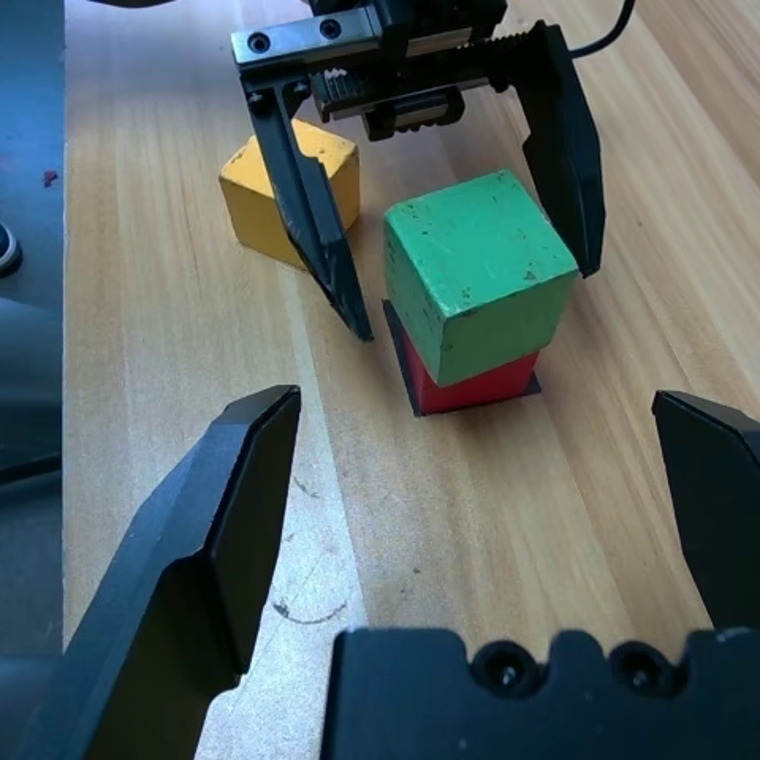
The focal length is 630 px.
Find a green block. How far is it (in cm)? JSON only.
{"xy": [482, 273], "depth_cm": 16.2}
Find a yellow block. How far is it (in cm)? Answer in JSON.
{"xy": [246, 182], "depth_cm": 22.9}
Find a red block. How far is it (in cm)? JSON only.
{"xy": [502, 383], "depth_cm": 22.0}
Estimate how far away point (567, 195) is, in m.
0.194
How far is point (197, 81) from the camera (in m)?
0.312
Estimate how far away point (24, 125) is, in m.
1.310
